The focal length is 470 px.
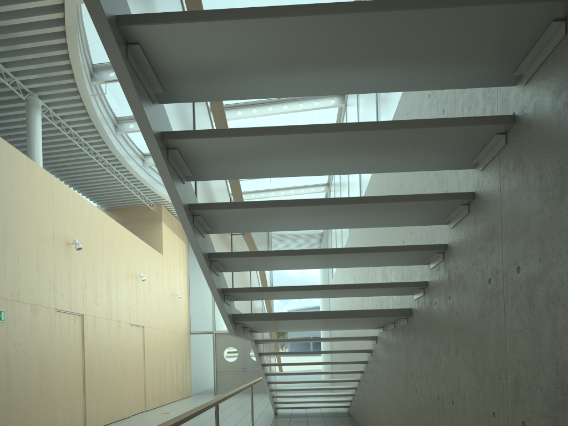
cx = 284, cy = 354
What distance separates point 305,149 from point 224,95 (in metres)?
0.42

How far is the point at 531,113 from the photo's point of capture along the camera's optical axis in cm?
185

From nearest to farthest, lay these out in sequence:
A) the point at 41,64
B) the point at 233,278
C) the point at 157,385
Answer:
the point at 233,278, the point at 41,64, the point at 157,385

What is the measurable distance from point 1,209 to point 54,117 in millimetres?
2944

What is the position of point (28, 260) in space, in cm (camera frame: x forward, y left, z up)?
(654, 355, 130)

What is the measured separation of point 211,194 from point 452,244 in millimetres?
1666

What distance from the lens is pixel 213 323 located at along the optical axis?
52.2 ft

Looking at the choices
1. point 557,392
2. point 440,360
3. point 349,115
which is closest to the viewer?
point 557,392

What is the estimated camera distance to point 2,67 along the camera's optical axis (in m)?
6.40

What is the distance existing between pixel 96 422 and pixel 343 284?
21.6 feet

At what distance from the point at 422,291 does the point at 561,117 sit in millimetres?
1959

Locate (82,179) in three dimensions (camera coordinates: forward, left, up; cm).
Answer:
(1081, 461, 399)

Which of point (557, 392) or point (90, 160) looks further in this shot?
point (90, 160)

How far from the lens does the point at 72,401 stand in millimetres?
7742

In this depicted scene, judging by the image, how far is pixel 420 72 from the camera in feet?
6.15

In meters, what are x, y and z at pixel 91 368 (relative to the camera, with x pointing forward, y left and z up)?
(8.42, 3.43, -0.26)

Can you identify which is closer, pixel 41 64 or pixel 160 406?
pixel 41 64

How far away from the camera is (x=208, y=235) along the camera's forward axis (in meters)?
3.04

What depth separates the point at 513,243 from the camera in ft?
6.70

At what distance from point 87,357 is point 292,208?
674 cm

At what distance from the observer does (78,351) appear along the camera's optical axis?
8.00 m

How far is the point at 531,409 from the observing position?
1919 mm

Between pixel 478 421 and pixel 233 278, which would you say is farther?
pixel 233 278
